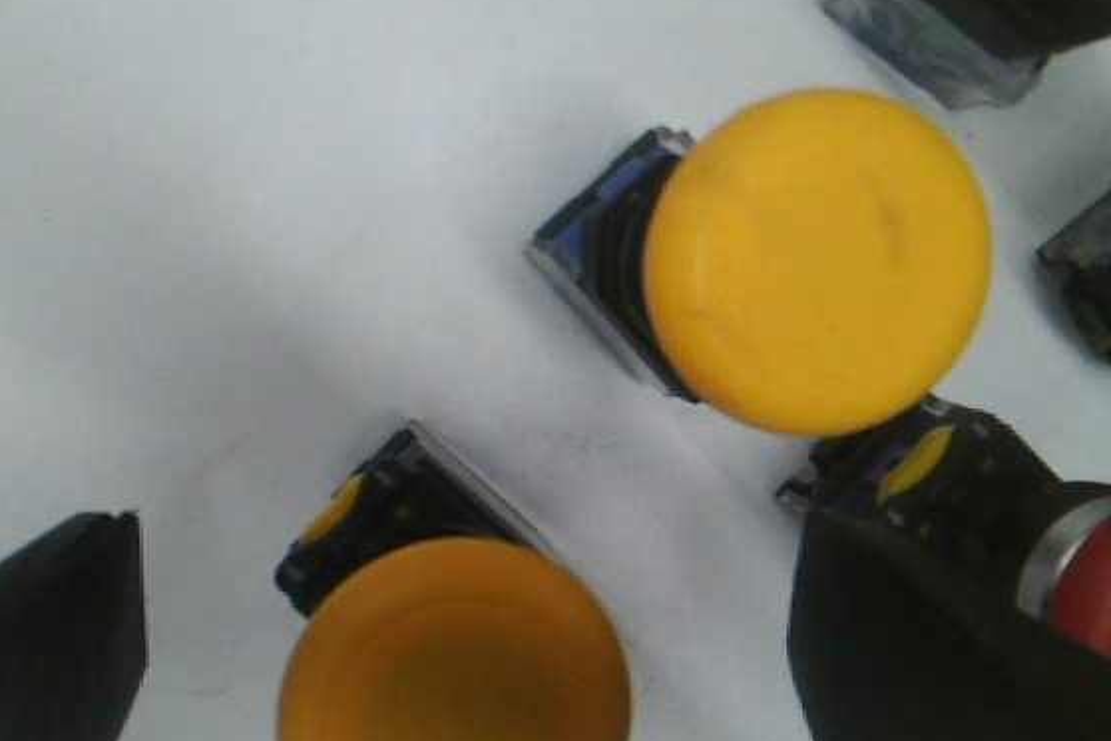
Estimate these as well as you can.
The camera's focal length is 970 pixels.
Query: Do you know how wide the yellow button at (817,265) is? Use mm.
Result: 38 millimetres.
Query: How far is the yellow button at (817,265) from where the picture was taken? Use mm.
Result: 105 millimetres.
